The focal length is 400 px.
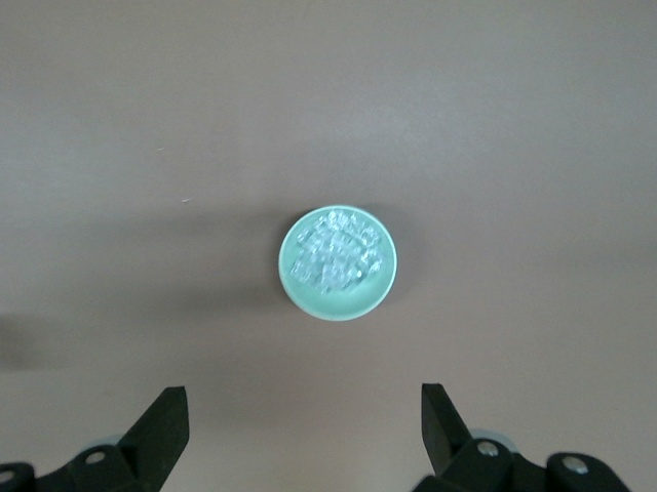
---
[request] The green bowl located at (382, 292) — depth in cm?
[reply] Depth: 46.4 centimeters.
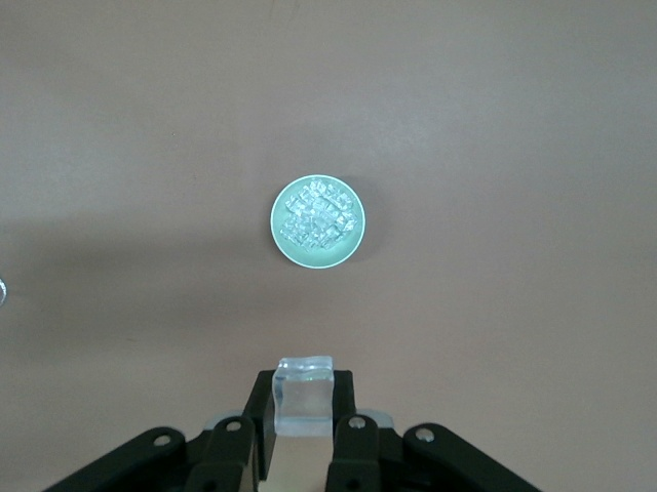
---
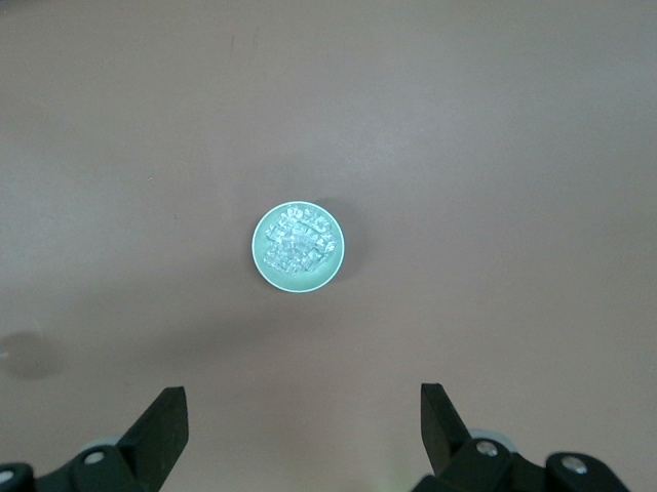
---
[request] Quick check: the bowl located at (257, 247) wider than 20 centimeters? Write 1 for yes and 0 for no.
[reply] 0
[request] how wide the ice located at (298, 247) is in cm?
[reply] It measures about 10.0 centimeters.
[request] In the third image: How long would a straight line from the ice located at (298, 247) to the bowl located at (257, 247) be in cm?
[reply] It's about 6.2 centimeters.
